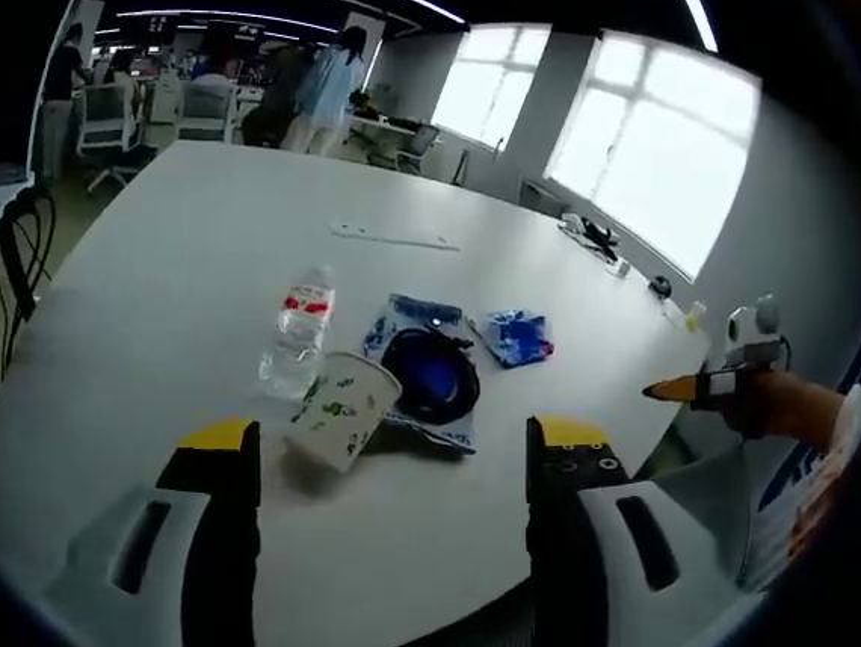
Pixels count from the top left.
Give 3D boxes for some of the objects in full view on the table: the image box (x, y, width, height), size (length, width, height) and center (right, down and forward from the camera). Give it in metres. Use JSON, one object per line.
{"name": "white paper cup", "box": [287, 352, 115, 121], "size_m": [0.072, 0.059, 0.077], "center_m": [-0.066, 0.081, 0.226]}

